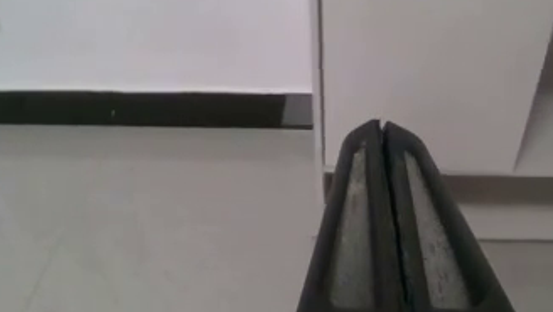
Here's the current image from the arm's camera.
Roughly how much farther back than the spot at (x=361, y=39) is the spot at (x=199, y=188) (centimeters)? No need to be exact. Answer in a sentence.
Compared with the spot at (x=361, y=39), the spot at (x=199, y=188) is farther from the lens by 34cm.
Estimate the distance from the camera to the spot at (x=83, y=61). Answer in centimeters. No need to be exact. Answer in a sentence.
The image puts the spot at (x=83, y=61) at a depth of 103cm.
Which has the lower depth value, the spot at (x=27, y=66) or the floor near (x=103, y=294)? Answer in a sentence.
Of the two, the spot at (x=27, y=66) and the floor near (x=103, y=294), the one nearest the camera is the floor near (x=103, y=294).
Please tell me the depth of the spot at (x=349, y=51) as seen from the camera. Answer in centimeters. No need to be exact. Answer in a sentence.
Relative to the camera, the spot at (x=349, y=51) sits at a depth of 64cm.
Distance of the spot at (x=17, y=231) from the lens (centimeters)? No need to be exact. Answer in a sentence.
Along the camera's viewing axis, the spot at (x=17, y=231) is 92cm out.
